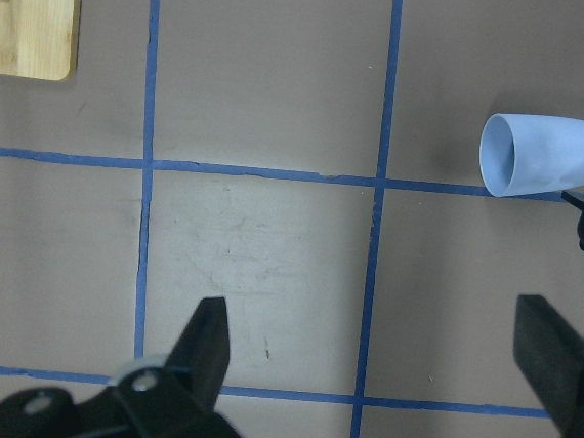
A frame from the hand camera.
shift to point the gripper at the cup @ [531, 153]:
6.0 in right and 0.6 in up.
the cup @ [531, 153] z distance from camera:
16.3 in.
